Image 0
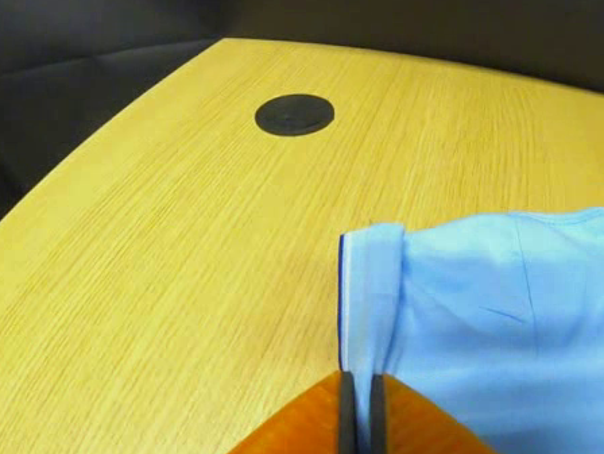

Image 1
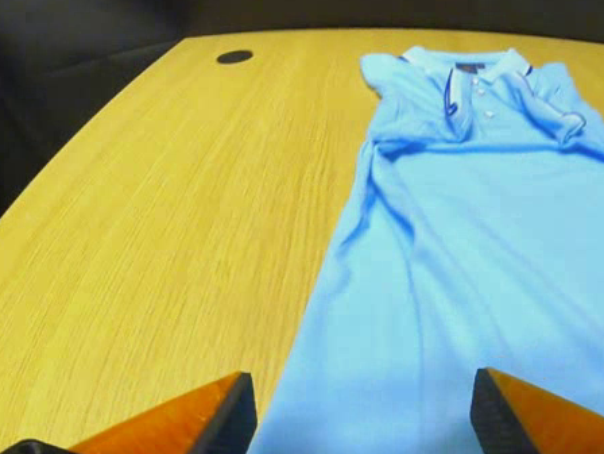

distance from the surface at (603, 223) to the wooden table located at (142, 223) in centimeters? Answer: 33.3 centimeters.
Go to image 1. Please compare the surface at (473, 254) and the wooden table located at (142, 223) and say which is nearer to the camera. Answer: The surface at (473, 254).
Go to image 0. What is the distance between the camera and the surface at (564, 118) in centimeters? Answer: 22.4 centimeters.
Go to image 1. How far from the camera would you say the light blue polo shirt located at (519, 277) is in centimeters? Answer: 22.6 centimeters.
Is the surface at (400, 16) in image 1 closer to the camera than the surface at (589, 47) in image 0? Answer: No.
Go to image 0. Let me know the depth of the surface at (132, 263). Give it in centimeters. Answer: 16.7 centimeters.
